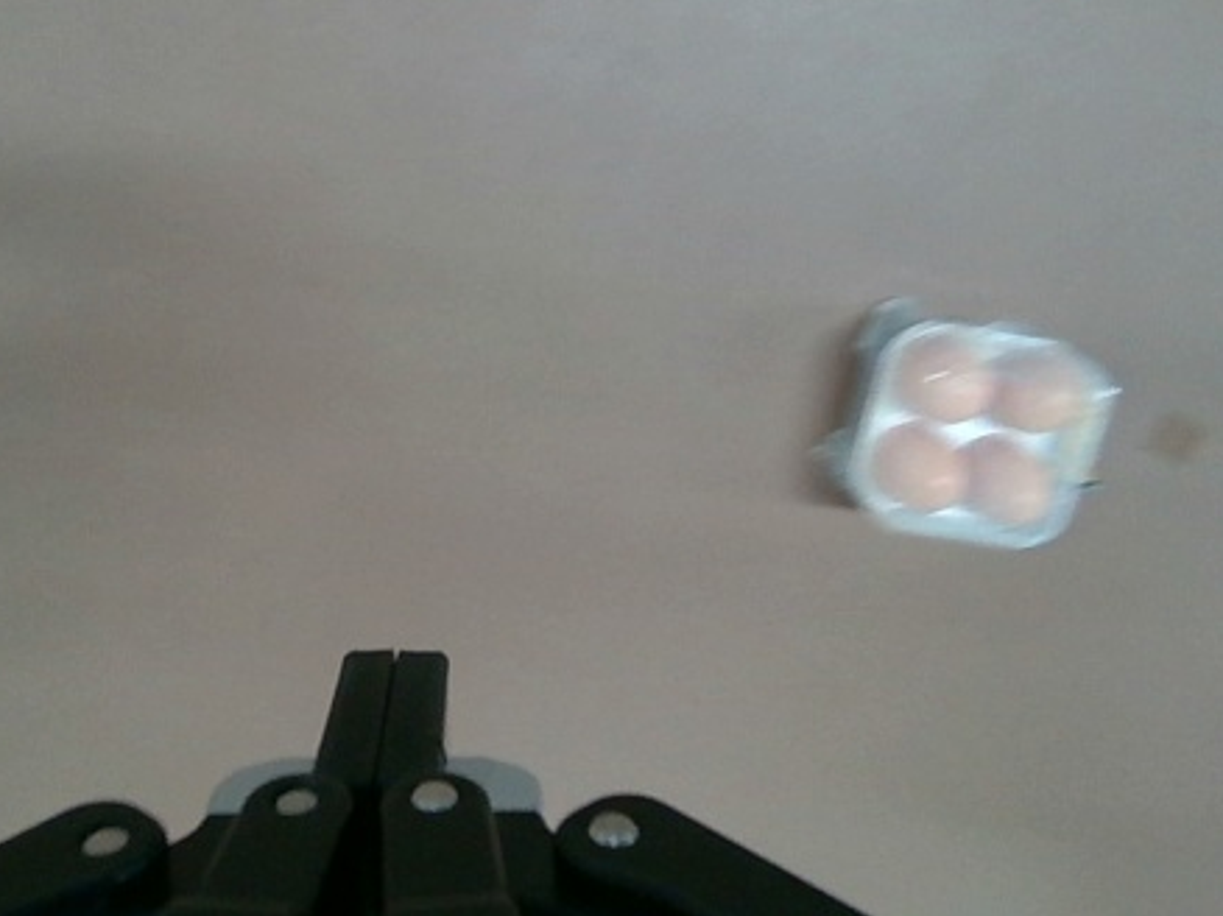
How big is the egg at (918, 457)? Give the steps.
True size ≈ 4.1 cm
Edges: (918, 423), (918, 509)
Size in the image = 509 − 423 = 86 px
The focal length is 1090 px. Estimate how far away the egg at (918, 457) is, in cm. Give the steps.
Depth = focal length × true size ÷ size in the image = 1090 × 4.1 ÷ 86 = 52.0 cm
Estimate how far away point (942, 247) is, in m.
0.544
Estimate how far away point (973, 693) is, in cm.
60.9
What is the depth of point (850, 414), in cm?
54.6
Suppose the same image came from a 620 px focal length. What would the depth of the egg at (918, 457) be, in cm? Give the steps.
Depth = focal length × true size ÷ size in the image = 620 × 4.1 ÷ 86 = 29.6 cm
